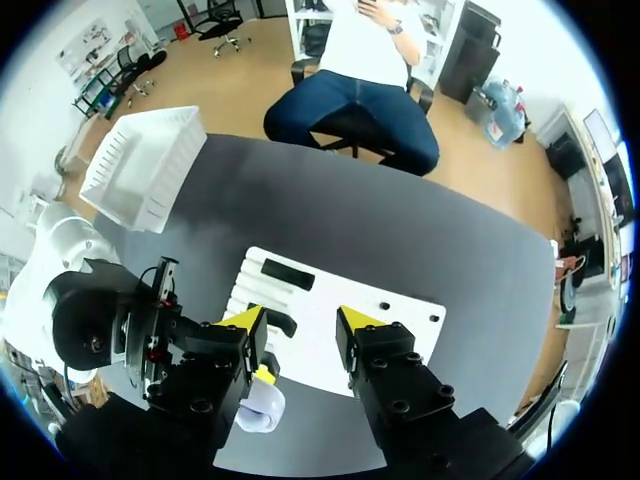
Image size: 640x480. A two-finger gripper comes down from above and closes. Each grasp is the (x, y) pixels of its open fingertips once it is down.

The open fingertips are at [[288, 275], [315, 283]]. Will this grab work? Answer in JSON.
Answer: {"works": false, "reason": "slips"}

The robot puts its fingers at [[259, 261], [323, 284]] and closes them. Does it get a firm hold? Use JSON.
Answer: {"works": true}

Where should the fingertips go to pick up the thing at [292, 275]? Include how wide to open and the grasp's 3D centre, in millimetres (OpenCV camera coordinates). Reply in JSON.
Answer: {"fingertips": [[284, 290], [295, 260]], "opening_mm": 42, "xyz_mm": [-24, 54, 268]}

